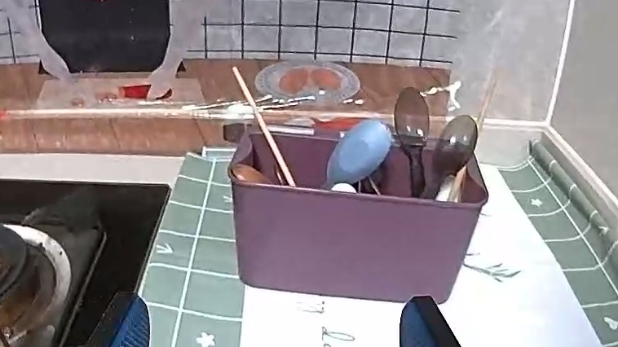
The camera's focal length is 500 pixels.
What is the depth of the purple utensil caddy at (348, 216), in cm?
37.0
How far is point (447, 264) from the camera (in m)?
0.368
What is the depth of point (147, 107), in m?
0.582
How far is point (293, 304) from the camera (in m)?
0.394
